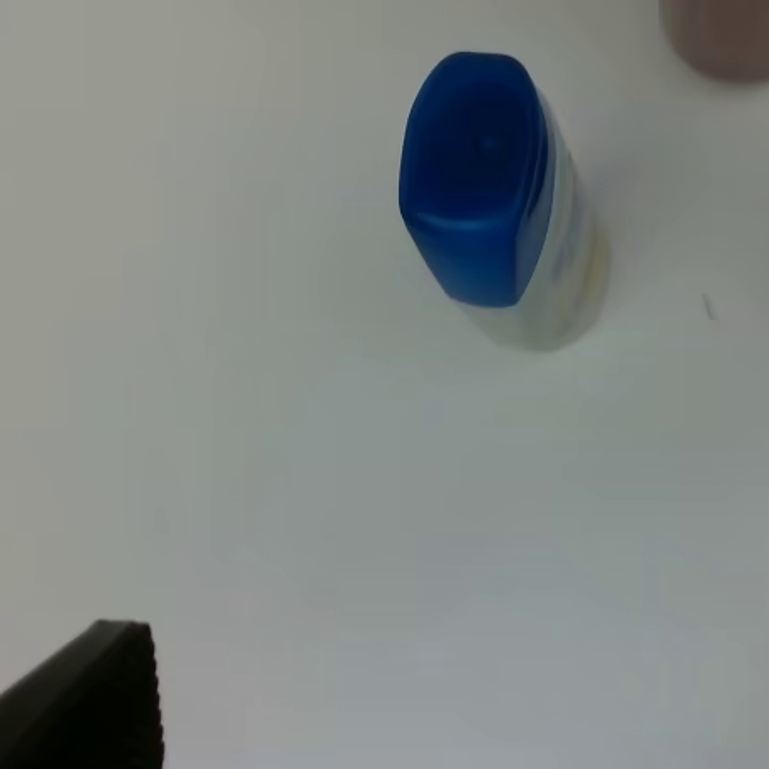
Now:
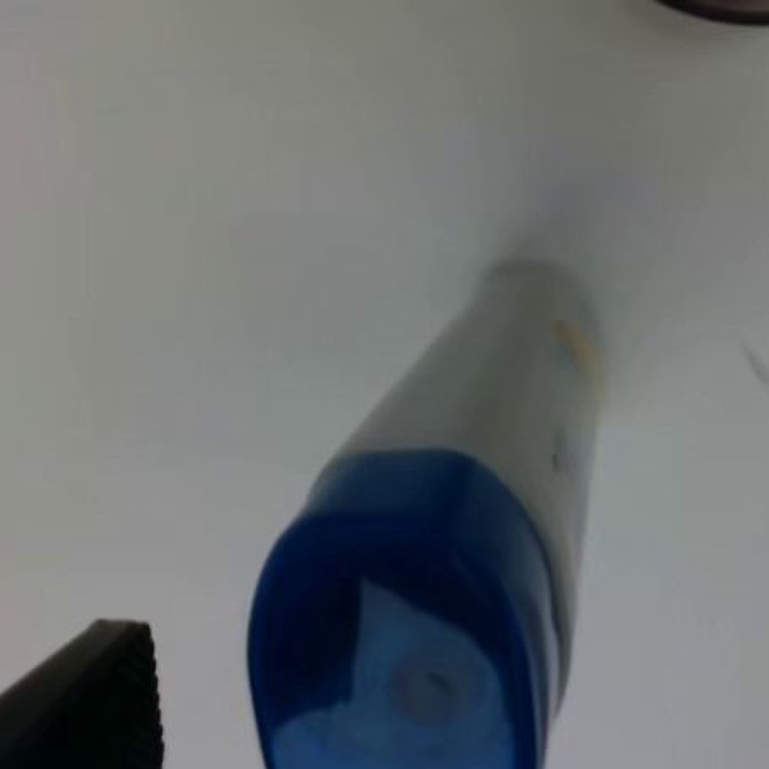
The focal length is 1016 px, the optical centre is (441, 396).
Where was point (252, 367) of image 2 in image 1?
[366, 248]
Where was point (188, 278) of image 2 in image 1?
[344, 181]
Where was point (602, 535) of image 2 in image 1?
[573, 414]
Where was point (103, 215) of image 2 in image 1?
[302, 129]
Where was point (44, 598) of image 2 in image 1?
[164, 387]
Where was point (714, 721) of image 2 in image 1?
[622, 576]
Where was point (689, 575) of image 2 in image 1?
[627, 456]
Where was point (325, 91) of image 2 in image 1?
hidden
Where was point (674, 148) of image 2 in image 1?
[679, 159]
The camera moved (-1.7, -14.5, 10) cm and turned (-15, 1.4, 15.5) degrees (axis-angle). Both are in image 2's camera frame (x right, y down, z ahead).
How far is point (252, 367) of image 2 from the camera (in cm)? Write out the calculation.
Match in image 1: (366, 248)
Lens distortion: small
With the camera's turn undone = (366, 248) rotated by (15, -1.4, -15.5) degrees = (257, -7)
Disparity in y = -7 - 367 = -374 px
Pixels from centre = -7 - 396 = -403 px
Depth = (focal length * move down - pixels from centre * move ahead) / disparity = (1016 * (-14.5) - (-403) * 10) / (-374) = (-14732 - (-4030)) / (-374) = -10702 / (-374) = 28.6 cm
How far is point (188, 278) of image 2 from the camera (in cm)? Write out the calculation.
Match in image 1: (344, 181)
Lens distortion: small
With the camera's turn undone = (344, 181) rotated by (15, -1.4, -15.5) degrees = (211, -76)
Disparity in y = -76 - 278 = -354 px
Pixels from centre = -76 - 396 = -472 px
Depth = (focal length * move down - pixels from centre * move ahead) / disparity = (1016 * (-14.5) - (-472) * 10) / (-354) = (-14732 - (-4720)) / (-354) = -10012 / (-354) = 28.3 cm
